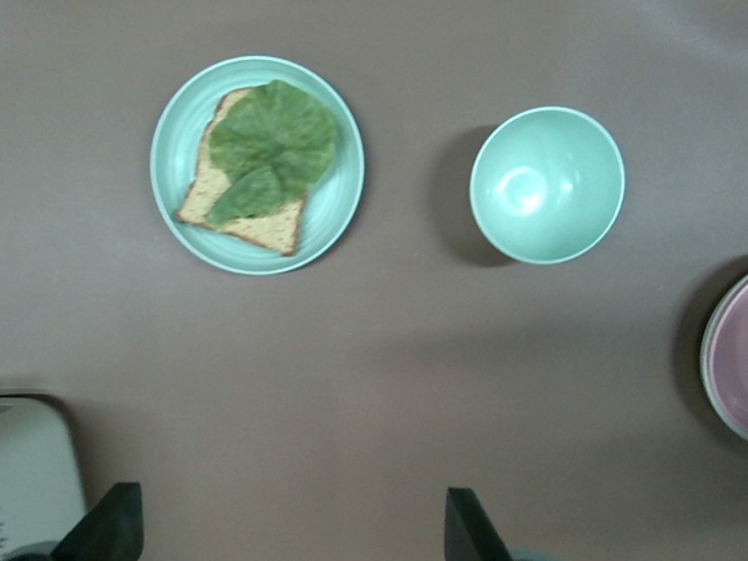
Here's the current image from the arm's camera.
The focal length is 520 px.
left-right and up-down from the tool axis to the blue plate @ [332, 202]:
Right 2 cm, up 15 cm
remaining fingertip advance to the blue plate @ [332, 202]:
34 cm
